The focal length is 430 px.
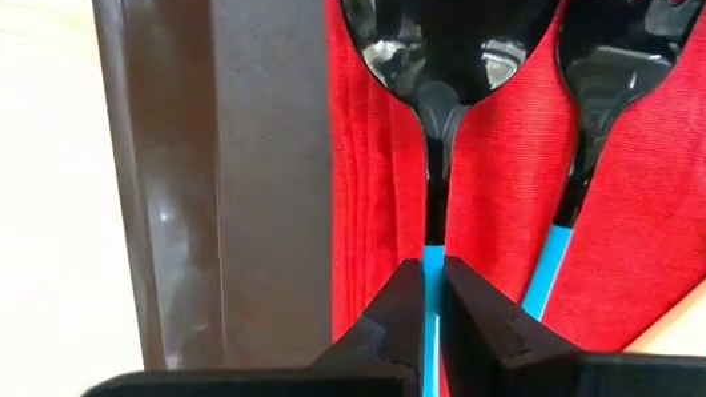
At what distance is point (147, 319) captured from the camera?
0.615 feet

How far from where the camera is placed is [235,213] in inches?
5.94

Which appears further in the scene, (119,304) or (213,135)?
(119,304)

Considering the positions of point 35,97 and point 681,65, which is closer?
point 681,65

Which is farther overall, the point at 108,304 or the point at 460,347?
the point at 108,304

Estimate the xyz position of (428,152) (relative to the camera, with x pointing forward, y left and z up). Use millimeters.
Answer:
(97, -17, 10)

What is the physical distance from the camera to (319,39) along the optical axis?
0.389ft

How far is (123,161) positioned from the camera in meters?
0.161

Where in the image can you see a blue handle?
(433, 300)

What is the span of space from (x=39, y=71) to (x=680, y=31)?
7.81 inches

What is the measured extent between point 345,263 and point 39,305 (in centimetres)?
18.0

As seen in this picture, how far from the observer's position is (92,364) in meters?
0.227

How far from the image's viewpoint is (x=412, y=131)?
11.0cm

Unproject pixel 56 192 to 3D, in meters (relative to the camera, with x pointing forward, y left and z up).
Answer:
(0.188, 0.121, 0.002)

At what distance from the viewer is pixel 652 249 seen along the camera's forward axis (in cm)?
10.3

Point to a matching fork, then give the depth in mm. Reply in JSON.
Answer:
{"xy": [618, 27], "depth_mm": 86}

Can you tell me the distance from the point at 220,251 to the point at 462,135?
9.7 centimetres

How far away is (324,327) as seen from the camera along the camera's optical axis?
0.155 m

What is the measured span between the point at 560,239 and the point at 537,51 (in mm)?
47
